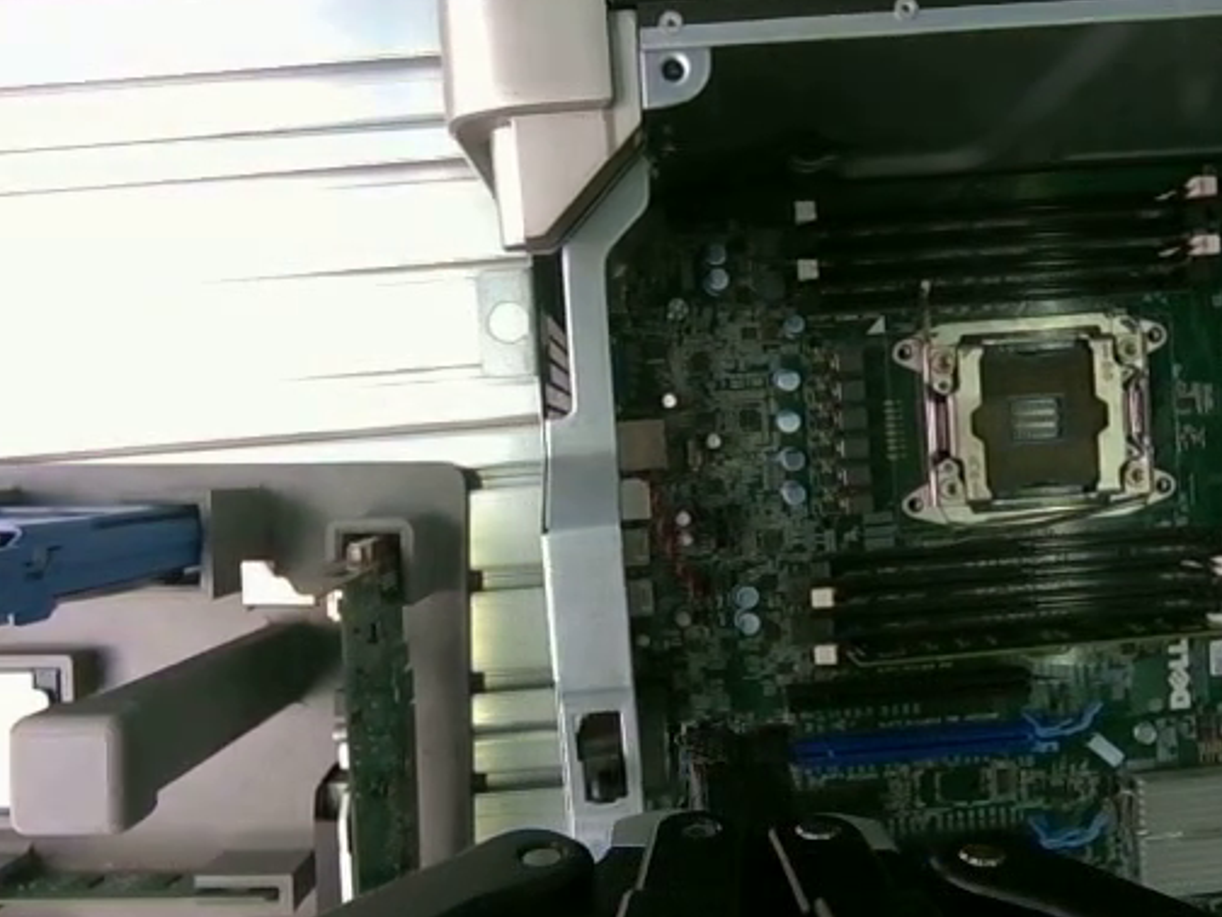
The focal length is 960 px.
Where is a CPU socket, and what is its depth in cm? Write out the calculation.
Pixel: (1034, 399)
Opposite edges: (925, 428), (1147, 412)
Apparent span = √((1147 - 925)² + (428 - 412)²) = 223 px
Real span ≈ 8.3 cm
Depth = focal length · real span / apparent span = 960 · 8.3 / 223 = 35.7 cm
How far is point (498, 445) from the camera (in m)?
0.369
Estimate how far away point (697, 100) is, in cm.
20.5
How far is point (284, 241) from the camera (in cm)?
36.6
